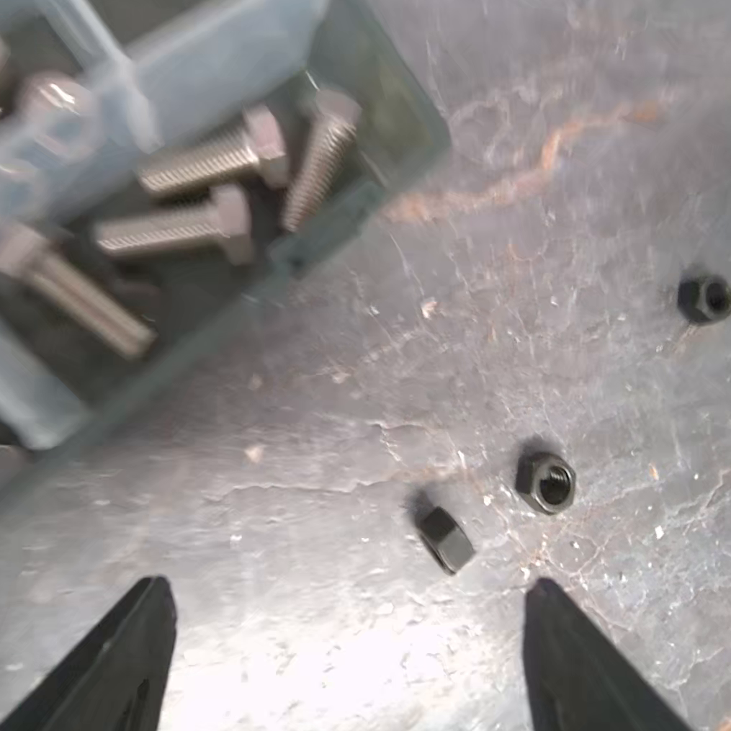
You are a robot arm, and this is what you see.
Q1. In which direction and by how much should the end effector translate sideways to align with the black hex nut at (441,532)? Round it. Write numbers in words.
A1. Right by four centimetres

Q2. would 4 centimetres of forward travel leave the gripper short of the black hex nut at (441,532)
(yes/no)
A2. Yes

